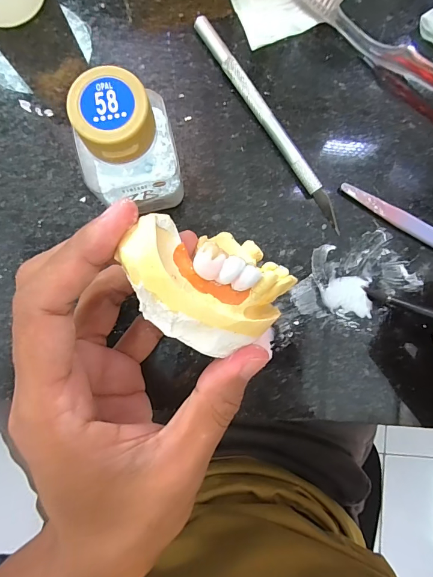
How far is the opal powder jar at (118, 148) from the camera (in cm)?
16.0
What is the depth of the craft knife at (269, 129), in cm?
19.6
